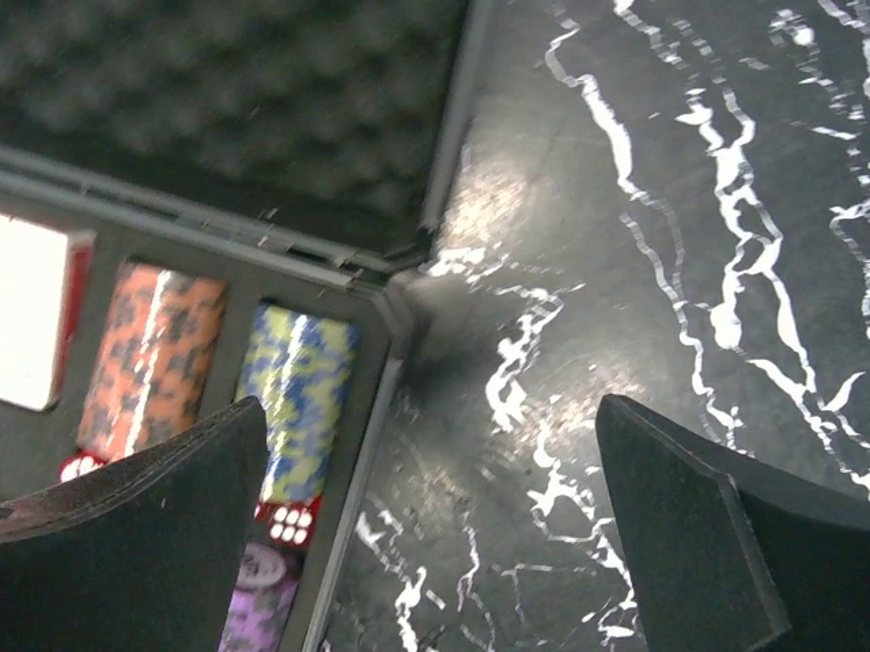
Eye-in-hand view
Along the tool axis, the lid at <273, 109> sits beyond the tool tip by 10 cm.
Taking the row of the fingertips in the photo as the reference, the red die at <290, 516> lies below it.
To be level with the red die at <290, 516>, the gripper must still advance 1 cm.
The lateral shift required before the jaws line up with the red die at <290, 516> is 6 cm to the left.
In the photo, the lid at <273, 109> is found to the left of the gripper.
